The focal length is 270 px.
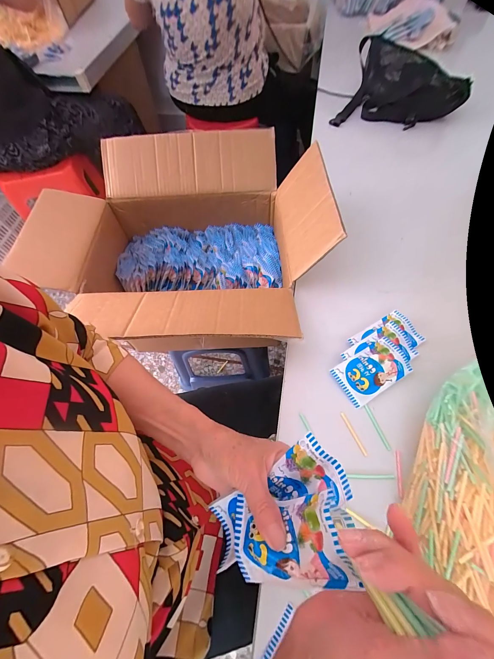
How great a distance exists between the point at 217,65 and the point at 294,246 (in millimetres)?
823

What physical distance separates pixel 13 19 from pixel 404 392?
67.51 inches

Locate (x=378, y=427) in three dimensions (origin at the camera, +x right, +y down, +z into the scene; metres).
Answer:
(0.185, 0.137, 0.373)

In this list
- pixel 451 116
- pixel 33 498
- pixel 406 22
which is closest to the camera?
pixel 33 498

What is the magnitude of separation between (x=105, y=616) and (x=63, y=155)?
127.8 centimetres

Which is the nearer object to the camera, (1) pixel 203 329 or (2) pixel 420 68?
(1) pixel 203 329

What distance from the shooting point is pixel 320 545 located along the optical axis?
6.93 inches

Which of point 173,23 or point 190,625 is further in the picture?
point 173,23

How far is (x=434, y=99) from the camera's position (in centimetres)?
64.8

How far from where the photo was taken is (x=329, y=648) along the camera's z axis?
0.14m

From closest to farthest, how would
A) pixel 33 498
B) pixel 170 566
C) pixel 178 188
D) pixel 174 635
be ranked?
pixel 33 498, pixel 170 566, pixel 174 635, pixel 178 188

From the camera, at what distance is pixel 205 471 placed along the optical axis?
0.844ft

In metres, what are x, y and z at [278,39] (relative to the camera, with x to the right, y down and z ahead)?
(0.109, -1.014, 0.933)

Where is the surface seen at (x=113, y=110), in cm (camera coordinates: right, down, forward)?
(-50.9, -83.5, 101.9)

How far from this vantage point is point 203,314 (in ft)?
1.33

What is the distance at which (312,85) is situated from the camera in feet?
3.48

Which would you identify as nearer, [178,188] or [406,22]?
[178,188]

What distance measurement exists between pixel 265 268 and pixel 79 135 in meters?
0.98

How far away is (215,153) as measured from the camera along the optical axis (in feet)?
1.98

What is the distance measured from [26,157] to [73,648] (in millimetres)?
1255

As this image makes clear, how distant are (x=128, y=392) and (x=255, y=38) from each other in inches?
47.95

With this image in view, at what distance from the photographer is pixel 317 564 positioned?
0.17 meters

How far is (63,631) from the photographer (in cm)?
15.2
